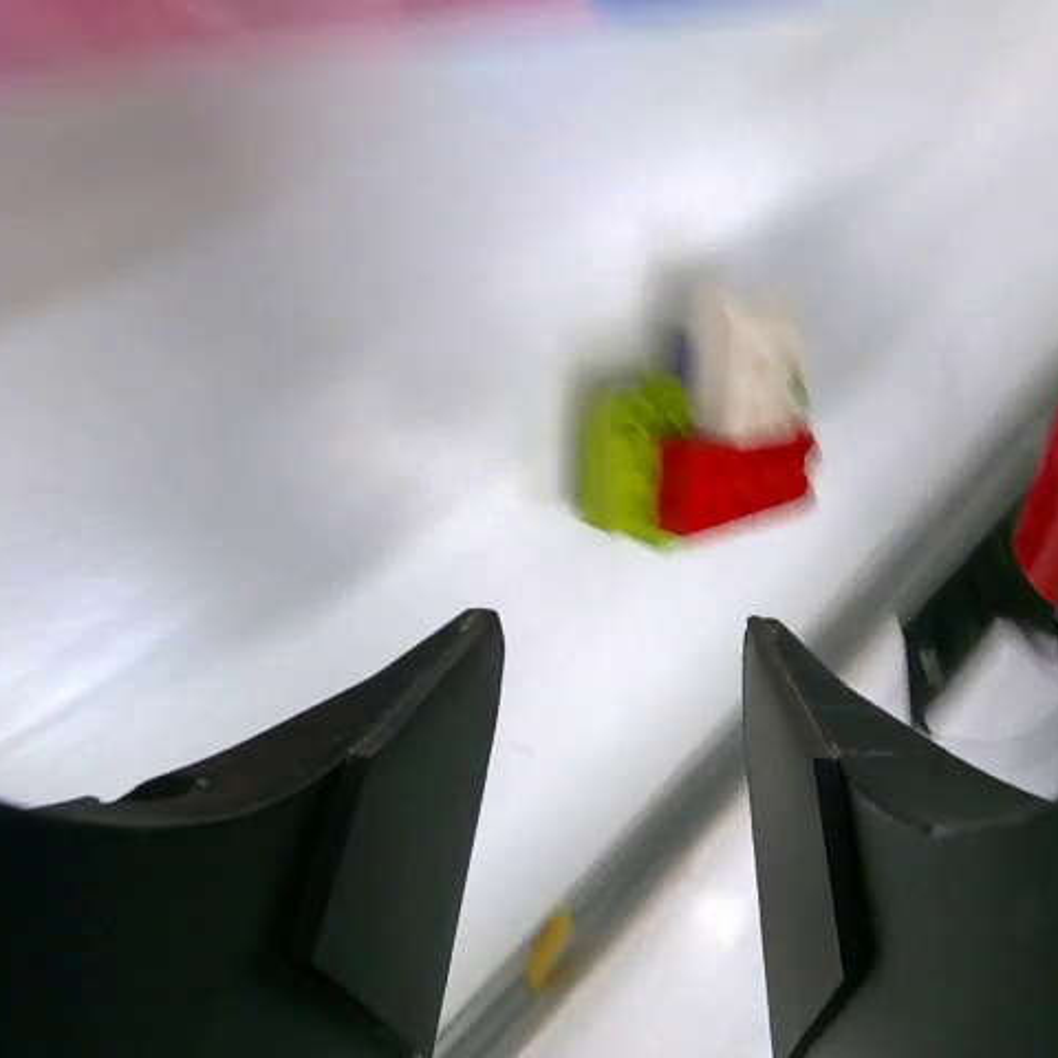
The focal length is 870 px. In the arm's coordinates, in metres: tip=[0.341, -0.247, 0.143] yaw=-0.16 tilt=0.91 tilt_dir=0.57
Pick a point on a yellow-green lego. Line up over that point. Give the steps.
Yellow-green lego: pixel (633, 417)
Spot straight below the gripper: (305, 487)
Gap right in the picture ~ 0.100 m
Gap up in the picture ~ 0.010 m
Picture right, in the arm's axes = (cos(yaw), sin(yaw)) = (cos(-0.16), sin(-0.16)) = (0.987, -0.159)
Picture up, in the arm's axes = (-sin(yaw), cos(yaw)) = (0.159, 0.987)
Move = gap right * picture right + gap up * picture up = 0.100 * (0.987, -0.159) + 0.010 * (0.159, 0.987) = (0.100, -0.006) m
Target = tip + move = (0.341, -0.247) + (0.100, -0.006) = (0.441, -0.253) m
Length of the move = sqrt(0.100**2 + (-0.006)**2) = 0.100 m
Lined up to begin with (within 0.02 m)? 0.100 >= 0.02, so no
